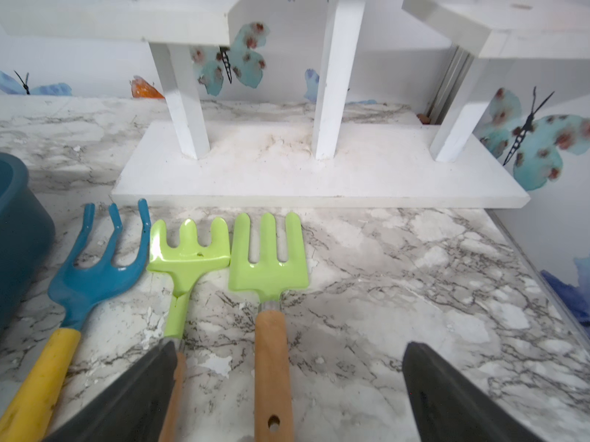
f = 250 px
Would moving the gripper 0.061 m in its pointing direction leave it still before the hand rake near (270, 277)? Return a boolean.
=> true
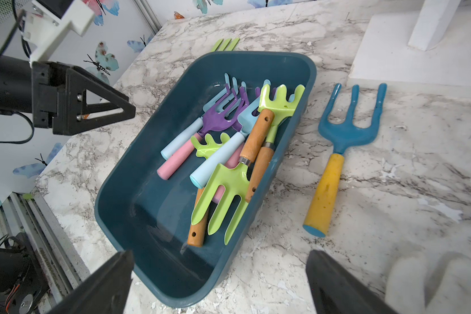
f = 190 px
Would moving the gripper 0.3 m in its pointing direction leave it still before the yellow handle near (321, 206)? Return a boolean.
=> false
